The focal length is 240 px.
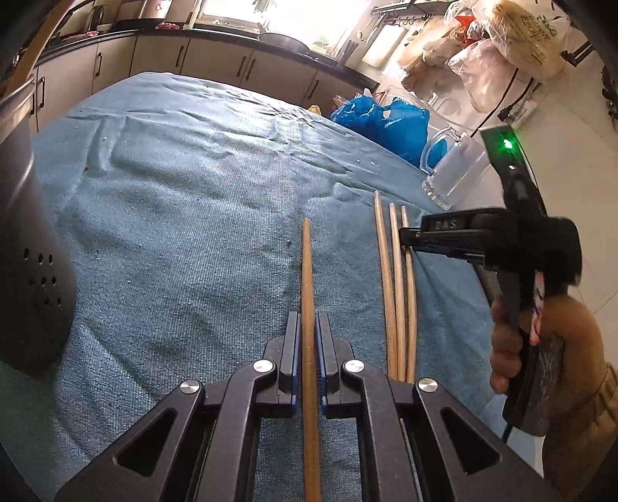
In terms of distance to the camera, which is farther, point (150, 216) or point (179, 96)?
point (179, 96)

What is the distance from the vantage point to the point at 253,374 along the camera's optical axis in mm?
74

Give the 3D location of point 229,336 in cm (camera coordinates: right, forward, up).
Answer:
(-3.8, 10.9, -3.9)

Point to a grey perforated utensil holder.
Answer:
[27, 250]

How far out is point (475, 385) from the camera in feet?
0.533

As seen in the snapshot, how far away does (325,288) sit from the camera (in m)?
0.155

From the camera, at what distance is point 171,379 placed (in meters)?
0.082

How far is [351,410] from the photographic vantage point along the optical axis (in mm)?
68

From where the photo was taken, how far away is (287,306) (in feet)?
0.439

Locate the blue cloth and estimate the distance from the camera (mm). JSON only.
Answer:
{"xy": [185, 216], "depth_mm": 137}

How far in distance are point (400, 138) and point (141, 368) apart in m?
0.708

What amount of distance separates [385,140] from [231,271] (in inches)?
25.22

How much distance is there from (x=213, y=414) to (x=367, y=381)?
5.3 cm

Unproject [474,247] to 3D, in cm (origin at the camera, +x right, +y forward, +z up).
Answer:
(10.6, 12.3, 0.7)

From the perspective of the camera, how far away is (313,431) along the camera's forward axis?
91 millimetres

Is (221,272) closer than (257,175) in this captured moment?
Yes

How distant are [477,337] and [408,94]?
3.396 ft

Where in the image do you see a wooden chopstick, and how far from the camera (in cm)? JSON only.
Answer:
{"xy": [306, 262], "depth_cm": 15.1}

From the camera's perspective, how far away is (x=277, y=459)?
80mm

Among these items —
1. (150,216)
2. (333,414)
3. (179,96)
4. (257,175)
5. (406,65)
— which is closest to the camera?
(333,414)
